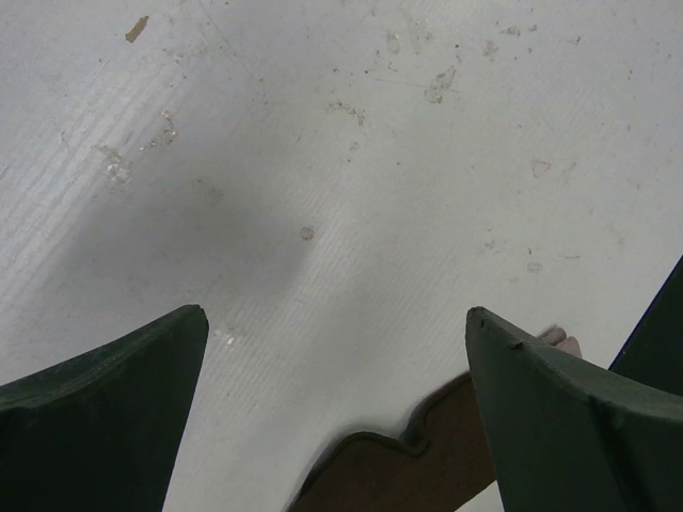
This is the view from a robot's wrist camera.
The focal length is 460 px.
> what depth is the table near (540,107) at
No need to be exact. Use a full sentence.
The camera sees the table near (540,107) at a depth of 26 cm.
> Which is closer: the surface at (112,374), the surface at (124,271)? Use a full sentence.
Of the surface at (124,271) and the surface at (112,374), the one nearer the lens is the surface at (112,374).
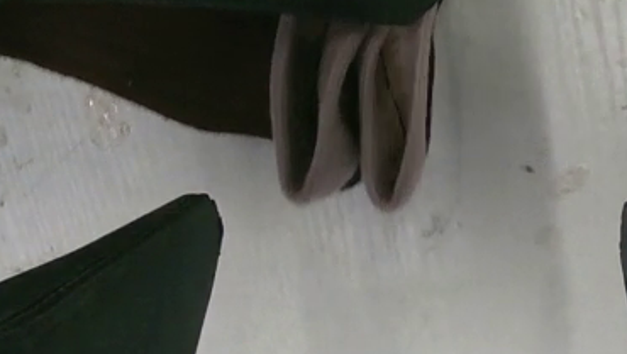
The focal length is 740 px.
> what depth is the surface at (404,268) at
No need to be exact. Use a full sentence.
The camera sees the surface at (404,268) at a depth of 20 cm.
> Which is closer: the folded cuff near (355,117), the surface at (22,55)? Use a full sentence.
Of the surface at (22,55) and the folded cuff near (355,117), the one nearer the lens is the folded cuff near (355,117).
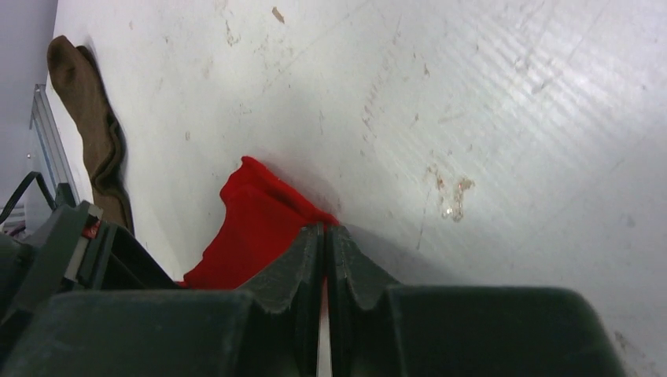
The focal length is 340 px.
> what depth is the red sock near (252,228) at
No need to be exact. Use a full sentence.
The camera sees the red sock near (252,228) at a depth of 18 cm.
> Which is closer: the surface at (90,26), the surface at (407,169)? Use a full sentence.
Of the surface at (407,169) and the surface at (90,26), the one nearer the lens is the surface at (407,169).
